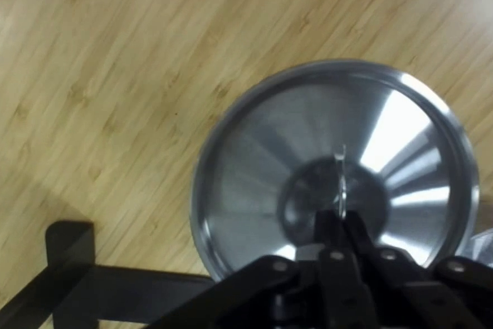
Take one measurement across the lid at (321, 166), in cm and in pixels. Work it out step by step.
True size ≈ 11.7 cm
Opposite edges: (194, 176), (473, 155)
Size in the image = √((473 − 194)² + (176 − 155)²) = 280 px
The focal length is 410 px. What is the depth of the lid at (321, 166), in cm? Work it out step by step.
Distance from the camera = focal length × true size / size in the image = 410 × 11.7 / 280 = 17.1 cm
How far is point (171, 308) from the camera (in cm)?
32.2
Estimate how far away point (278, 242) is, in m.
0.181
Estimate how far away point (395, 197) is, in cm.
17.6
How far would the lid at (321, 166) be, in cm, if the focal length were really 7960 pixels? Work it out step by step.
Distance from the camera = focal length × true size / size in the image = 7960 × 11.7 / 280 = 332.6 cm
